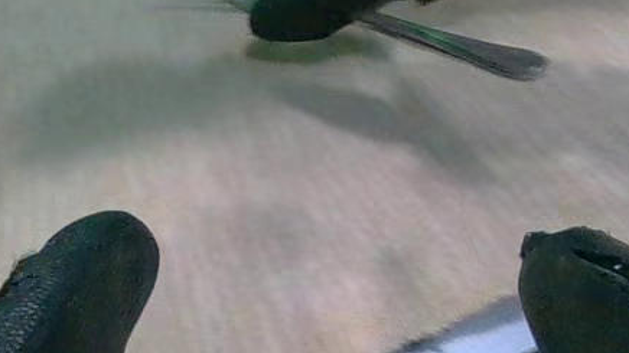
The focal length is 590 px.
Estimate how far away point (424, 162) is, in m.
0.237
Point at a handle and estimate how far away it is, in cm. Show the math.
Location: (509, 62)
Edges: (364, 25), (544, 70)
Size in pixels = sqrt((544 - 364)^2 + (70 - 25)^2) = 186 px
Actual size ≈ 8.7 cm
Depth = focal length * actual size / size in pixels = 590 * 8.7 / 186 = 27.6 cm
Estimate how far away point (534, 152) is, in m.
0.235
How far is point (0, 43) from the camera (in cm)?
32.0
